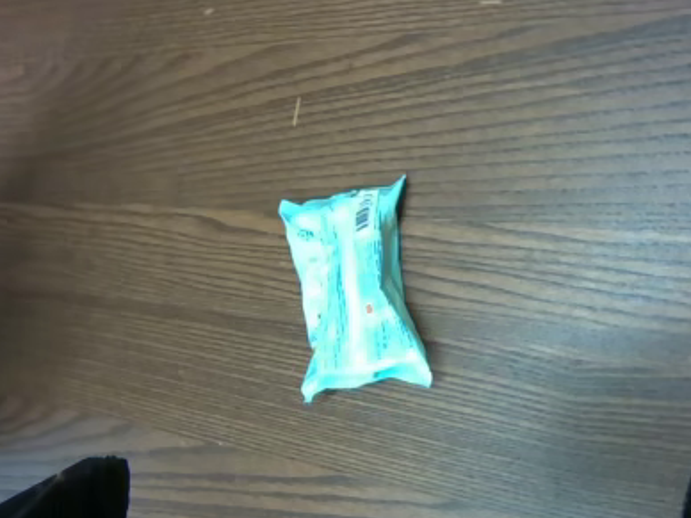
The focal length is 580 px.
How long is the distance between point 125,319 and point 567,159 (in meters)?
0.340

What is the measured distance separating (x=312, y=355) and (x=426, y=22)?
0.745 feet

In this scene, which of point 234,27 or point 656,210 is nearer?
point 656,210

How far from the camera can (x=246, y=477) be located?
1.290 ft

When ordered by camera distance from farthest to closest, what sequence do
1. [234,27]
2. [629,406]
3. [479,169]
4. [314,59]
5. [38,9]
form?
1. [38,9]
2. [234,27]
3. [314,59]
4. [479,169]
5. [629,406]

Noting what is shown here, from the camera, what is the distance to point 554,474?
0.304m

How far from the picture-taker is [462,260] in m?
0.342

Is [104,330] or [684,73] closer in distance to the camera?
[684,73]

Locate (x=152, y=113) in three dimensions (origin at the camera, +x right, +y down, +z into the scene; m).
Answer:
(-0.149, -0.113, 0.469)

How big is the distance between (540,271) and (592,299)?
0.106ft

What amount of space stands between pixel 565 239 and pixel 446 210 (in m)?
0.073

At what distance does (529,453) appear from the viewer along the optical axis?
311mm

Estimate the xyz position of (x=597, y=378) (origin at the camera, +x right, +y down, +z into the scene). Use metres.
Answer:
(0.137, 0.065, 0.300)

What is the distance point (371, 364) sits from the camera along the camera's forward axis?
0.329m

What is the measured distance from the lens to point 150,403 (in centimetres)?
43.8

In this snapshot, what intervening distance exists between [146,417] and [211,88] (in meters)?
0.249

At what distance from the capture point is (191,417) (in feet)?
1.377

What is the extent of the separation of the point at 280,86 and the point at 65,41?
0.231m

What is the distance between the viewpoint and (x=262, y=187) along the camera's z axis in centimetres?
41.4

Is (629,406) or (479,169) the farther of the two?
(479,169)

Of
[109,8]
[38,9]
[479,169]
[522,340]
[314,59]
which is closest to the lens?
[522,340]

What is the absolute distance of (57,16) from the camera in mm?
532

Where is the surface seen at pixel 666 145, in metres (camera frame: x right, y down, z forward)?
(0.174, -0.062, 0.298)
